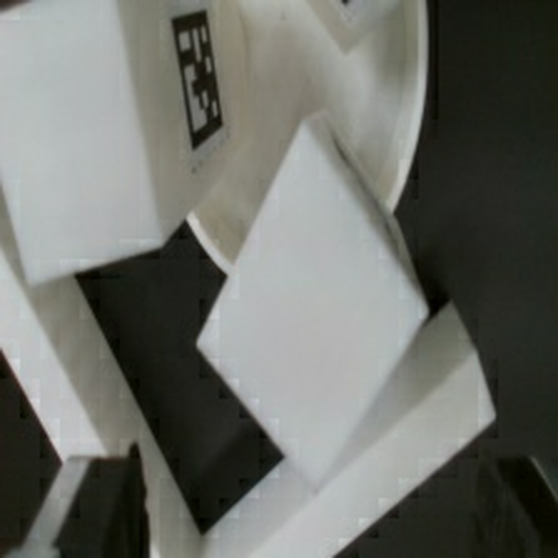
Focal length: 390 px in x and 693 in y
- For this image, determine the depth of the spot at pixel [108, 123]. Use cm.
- 9 centimetres from the camera.
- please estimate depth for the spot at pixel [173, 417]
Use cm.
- About 21 centimetres from the camera.
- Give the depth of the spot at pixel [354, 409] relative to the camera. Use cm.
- Its depth is about 9 centimetres.
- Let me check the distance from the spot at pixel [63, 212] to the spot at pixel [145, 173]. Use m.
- approx 0.02 metres
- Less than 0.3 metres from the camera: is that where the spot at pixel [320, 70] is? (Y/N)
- Y.
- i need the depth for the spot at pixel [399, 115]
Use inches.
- 6 inches from the camera.
